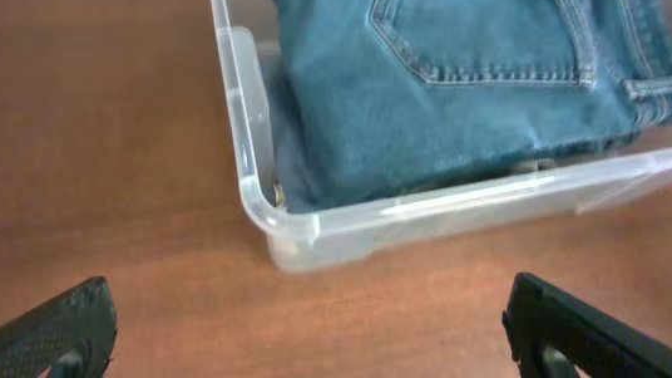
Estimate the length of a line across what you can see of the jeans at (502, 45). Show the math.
True size ~ 31.5 cm
Endpoints: (282, 71), (667, 27)
Size in the image = sqrt((667 - 282)**2 + (71 - 27)**2) = 388 px
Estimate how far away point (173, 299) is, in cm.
29.5
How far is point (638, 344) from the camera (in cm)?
6.2
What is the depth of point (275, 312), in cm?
29.7
